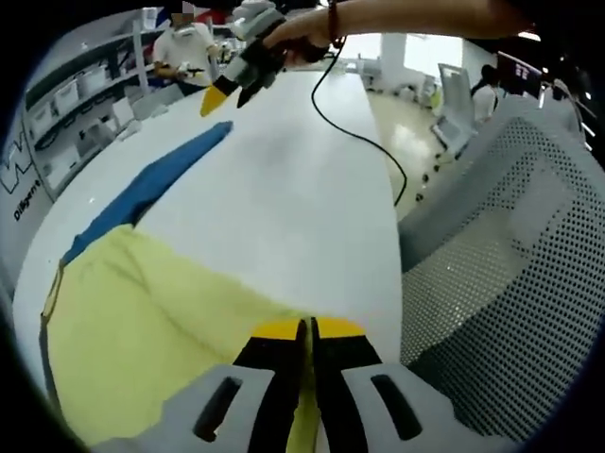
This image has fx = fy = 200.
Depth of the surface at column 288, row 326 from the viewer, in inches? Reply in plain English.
The z-distance from the camera to the surface at column 288, row 326 is 3.9 inches.
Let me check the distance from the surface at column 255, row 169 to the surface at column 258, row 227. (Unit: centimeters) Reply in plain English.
The estimated distance from the surface at column 258, row 227 to the surface at column 255, row 169 is 10.2 centimeters.
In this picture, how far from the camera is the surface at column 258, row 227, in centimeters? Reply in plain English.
The camera is separated from the surface at column 258, row 227 by 17.8 centimeters.
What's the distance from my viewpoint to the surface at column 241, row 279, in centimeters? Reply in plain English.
The surface at column 241, row 279 is at a depth of 14.3 centimeters.
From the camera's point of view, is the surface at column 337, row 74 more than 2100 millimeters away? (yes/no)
no
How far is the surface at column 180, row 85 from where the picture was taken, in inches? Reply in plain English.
The estimated depth of the surface at column 180, row 85 from the camera is 38.6 inches.
